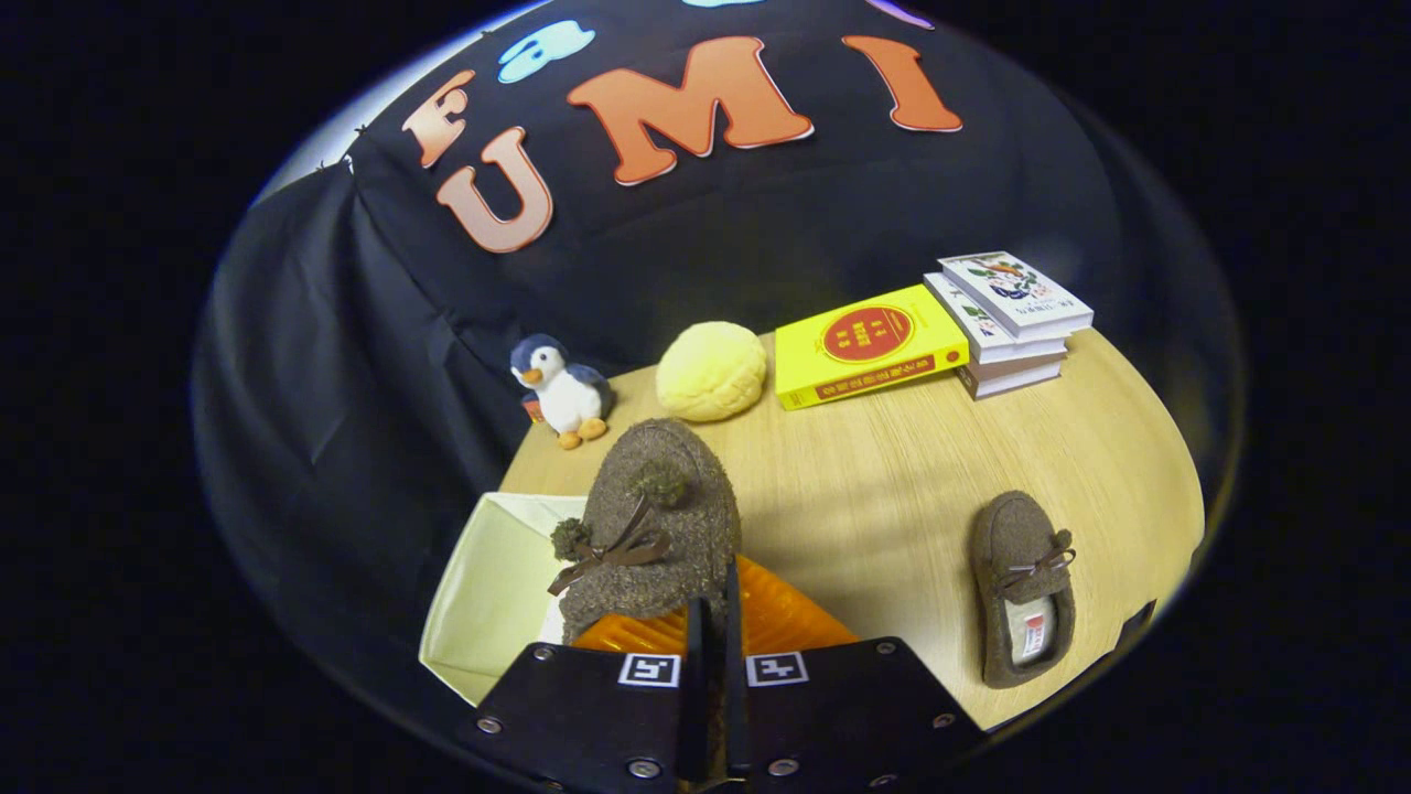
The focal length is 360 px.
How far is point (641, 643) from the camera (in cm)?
7.9
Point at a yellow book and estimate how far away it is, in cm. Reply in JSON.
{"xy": [866, 345], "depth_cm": 45.9}
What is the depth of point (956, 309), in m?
0.41
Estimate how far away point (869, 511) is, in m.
0.35
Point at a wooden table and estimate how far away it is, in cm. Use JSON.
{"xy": [882, 475], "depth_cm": 37.5}
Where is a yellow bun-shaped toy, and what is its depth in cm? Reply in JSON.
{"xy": [712, 369], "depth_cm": 48.0}
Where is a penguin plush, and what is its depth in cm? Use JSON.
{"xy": [562, 390], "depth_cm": 58.9}
